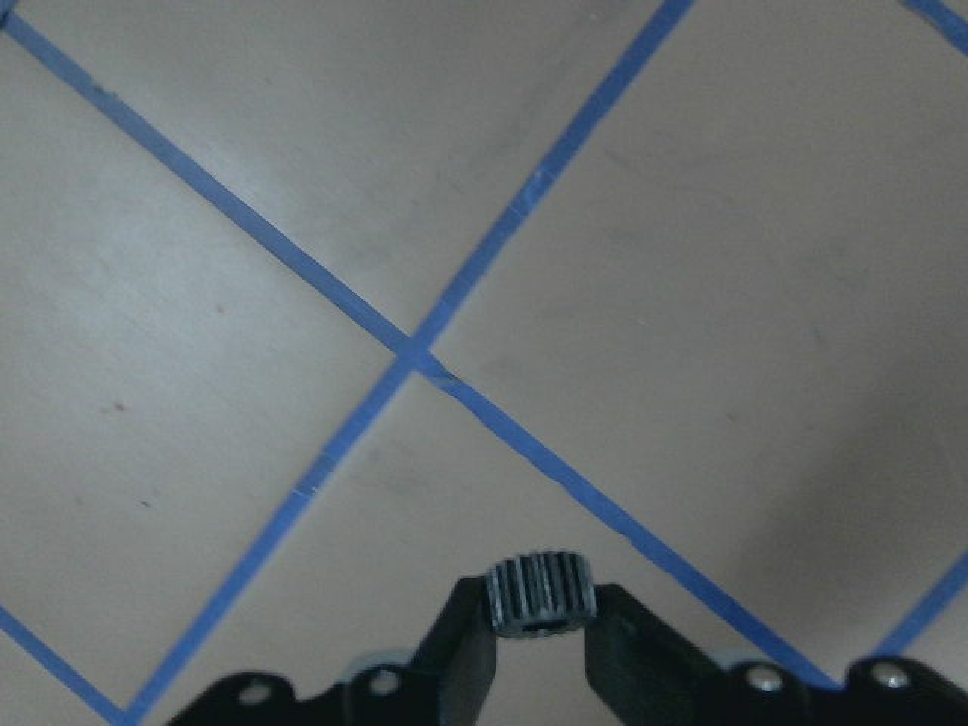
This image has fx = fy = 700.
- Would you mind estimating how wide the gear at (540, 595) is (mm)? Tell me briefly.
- The gear at (540, 595) measures 22 mm across.
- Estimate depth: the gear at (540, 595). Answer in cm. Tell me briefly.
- The distance from the camera to the gear at (540, 595) is 13.6 cm.
